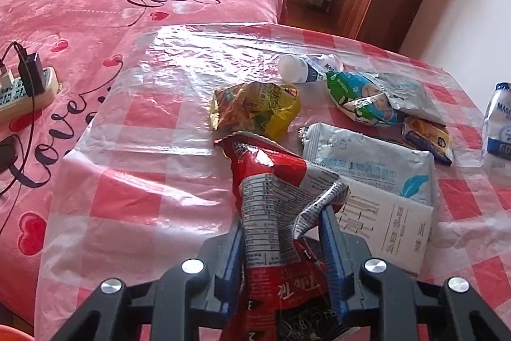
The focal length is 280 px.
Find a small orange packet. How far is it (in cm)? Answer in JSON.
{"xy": [430, 138], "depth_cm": 32.3}
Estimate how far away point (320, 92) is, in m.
0.35
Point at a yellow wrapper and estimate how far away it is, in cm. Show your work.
Position in the image: (257, 111)
Endpoints: (210, 104), (297, 115)
Span in the image = √((297 − 210)² + (115 − 104)²) = 88 px
True span ≈ 9.1 cm
Distance from the camera = focal length × true span / span in the image = 280 × 9.1 / 88 = 29.0 cm
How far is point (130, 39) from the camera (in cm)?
52.7
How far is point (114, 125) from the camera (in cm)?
24.2
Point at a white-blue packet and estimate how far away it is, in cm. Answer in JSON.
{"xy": [375, 165], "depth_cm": 23.9}
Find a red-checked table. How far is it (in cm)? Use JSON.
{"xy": [144, 192], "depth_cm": 20.0}
